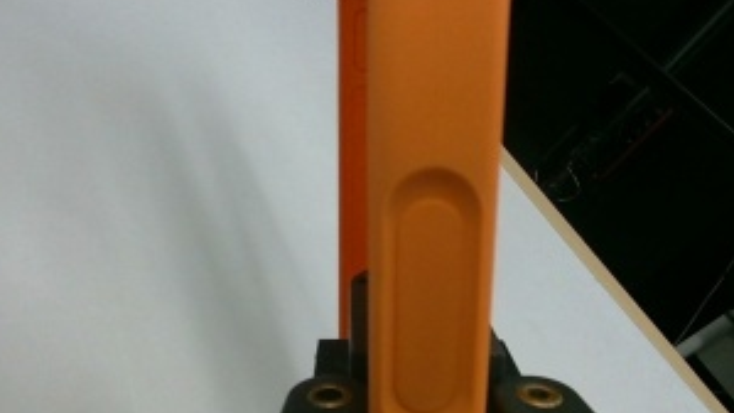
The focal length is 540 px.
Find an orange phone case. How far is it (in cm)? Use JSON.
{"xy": [438, 25], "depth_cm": 5.1}
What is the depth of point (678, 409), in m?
0.358
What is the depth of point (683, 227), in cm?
158.3
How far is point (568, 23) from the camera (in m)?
1.406
